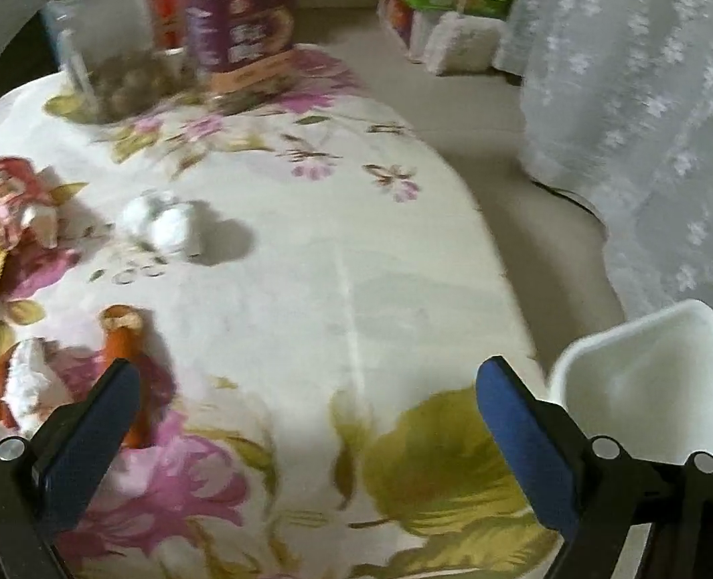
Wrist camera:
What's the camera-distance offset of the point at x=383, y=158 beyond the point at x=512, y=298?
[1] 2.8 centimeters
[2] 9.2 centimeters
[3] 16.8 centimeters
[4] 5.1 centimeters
[4]
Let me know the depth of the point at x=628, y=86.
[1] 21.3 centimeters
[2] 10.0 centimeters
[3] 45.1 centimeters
[3]
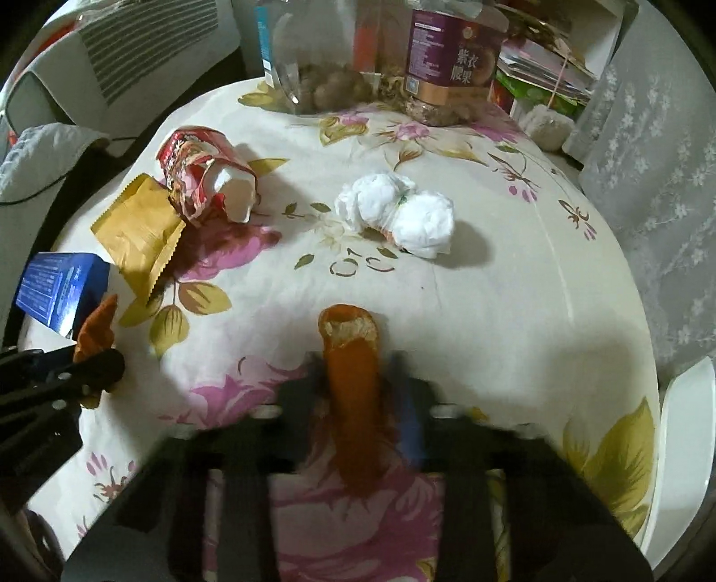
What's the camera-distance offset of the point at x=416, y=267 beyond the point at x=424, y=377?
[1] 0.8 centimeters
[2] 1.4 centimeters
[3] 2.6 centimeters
[3]
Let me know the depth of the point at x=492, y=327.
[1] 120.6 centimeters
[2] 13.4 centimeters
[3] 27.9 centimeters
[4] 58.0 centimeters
[2]
